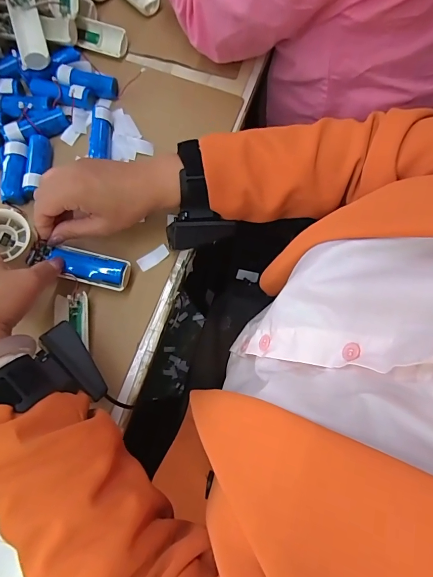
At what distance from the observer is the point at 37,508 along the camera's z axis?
209 millimetres

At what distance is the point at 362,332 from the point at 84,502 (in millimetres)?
199

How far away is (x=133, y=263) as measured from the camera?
0.38 metres

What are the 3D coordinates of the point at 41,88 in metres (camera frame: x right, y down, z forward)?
(-0.208, -0.237, 0.419)

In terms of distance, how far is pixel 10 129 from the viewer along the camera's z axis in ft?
1.31

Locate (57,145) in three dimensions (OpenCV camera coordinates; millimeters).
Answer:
(-190, -170, 421)

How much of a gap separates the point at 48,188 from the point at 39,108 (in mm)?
159

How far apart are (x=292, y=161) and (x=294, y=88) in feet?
0.54

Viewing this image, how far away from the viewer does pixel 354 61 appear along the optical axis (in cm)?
35.3

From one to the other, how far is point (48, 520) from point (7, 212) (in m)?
0.27

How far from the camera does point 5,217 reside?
0.34 meters

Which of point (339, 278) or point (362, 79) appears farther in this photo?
point (362, 79)

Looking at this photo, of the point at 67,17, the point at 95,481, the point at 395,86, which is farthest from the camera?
the point at 67,17

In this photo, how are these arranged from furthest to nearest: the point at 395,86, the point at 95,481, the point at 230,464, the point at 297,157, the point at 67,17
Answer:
1. the point at 67,17
2. the point at 395,86
3. the point at 297,157
4. the point at 95,481
5. the point at 230,464

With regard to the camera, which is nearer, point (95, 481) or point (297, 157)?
point (95, 481)

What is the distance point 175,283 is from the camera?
1.252 feet

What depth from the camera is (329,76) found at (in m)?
0.38

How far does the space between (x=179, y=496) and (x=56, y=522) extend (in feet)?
0.68

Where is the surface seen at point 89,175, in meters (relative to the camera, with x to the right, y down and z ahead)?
(-0.113, -0.100, 0.314)

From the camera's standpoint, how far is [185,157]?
1.143 ft

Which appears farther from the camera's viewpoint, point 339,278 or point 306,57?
point 306,57

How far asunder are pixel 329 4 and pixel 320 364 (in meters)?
0.30

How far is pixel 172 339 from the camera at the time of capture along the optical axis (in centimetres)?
108.9
